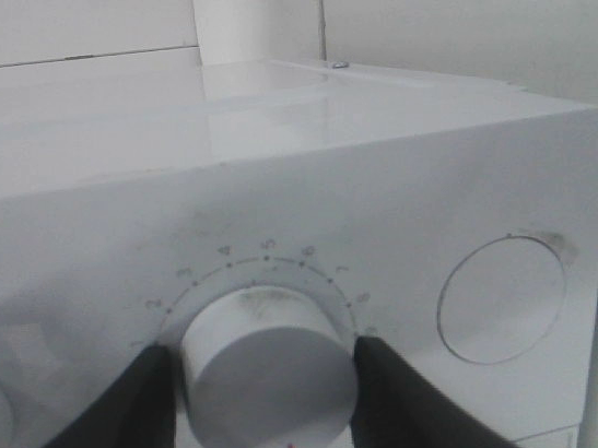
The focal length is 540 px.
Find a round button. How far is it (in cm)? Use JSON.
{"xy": [502, 299], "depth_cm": 13.5}
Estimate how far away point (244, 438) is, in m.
0.112
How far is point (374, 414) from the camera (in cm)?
9.7
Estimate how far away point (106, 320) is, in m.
0.117
